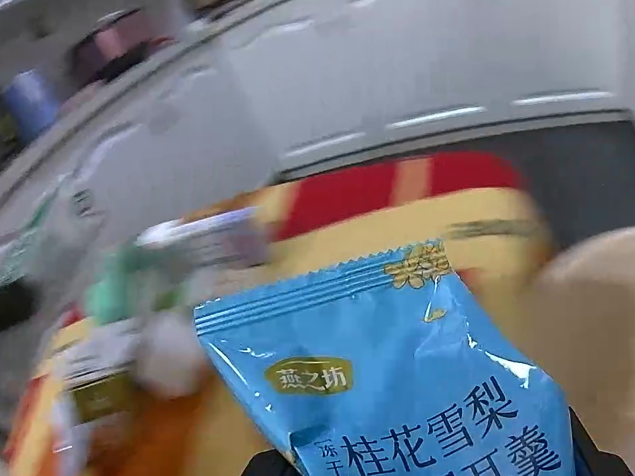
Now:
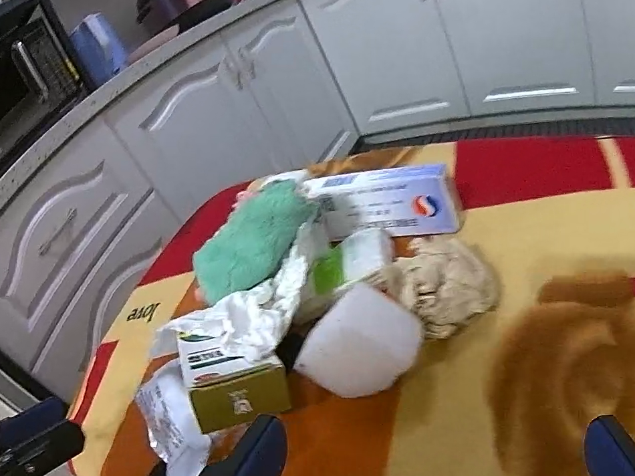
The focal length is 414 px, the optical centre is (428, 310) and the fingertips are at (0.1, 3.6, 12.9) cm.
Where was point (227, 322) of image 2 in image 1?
[96, 347]
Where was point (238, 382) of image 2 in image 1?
[94, 385]
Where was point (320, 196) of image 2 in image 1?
[166, 245]
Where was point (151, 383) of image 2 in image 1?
[57, 399]
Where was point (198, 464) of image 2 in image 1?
[83, 455]
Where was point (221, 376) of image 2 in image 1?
[82, 382]
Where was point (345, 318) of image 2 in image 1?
[154, 337]
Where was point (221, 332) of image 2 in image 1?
[92, 355]
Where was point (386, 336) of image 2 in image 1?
[180, 347]
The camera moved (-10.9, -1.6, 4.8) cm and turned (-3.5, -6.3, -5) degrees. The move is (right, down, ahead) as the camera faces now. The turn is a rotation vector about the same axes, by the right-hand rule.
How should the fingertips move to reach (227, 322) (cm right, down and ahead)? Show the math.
Match in image 1: (96, 347)
Lens distortion: too large to triangulate
Estimated depth ≈ 22.0 cm
Right of the camera ≈ -11.7 cm
Down from the camera ≈ 0.7 cm
Offset = (right, down, depth) - fingertips = (-11.7, 0.7, 22.0) - (0.1, 3.6, 12.9) = (-11.8, -2.9, 9.1) cm
Between the fingers? no
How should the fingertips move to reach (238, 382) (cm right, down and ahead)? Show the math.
Match in image 1: (94, 385)
Lens distortion: too large to triangulate
Estimated depth ≈ 18.4 cm
Right of the camera ≈ -9.2 cm
Down from the camera ≈ 3.5 cm
Offset = (right, down, depth) - fingertips = (-9.2, 3.5, 18.4) - (0.1, 3.6, 12.9) = (-9.3, -0.1, 5.5) cm
Between the fingers? no
